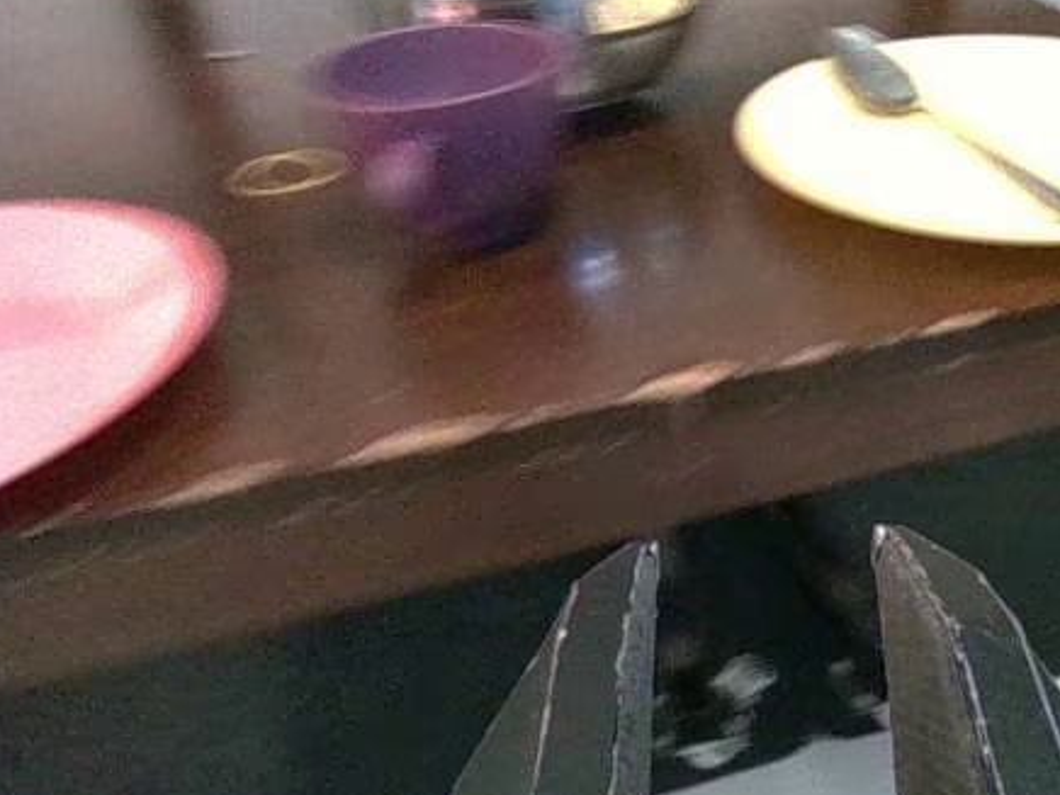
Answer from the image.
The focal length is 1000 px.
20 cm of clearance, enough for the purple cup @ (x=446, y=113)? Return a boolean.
True
